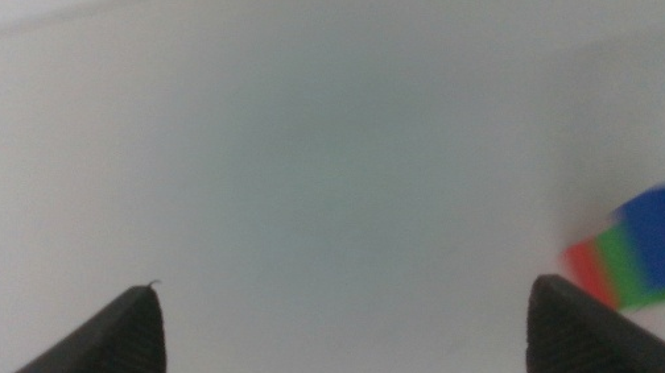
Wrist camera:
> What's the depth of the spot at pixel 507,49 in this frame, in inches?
19.7
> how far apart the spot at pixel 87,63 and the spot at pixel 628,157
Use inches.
17.7
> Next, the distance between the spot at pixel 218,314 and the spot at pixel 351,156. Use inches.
6.2
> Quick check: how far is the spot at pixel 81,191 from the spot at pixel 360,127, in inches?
9.0
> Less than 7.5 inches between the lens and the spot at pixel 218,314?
No
